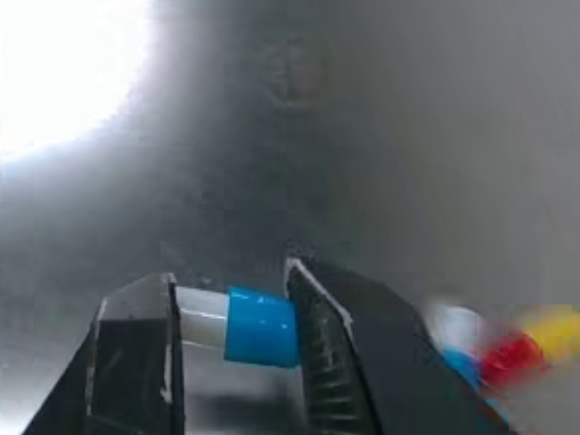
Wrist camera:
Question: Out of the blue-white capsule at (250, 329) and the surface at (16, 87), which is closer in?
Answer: the blue-white capsule at (250, 329)

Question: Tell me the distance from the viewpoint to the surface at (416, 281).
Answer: around 14.9cm

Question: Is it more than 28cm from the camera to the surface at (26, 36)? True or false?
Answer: false

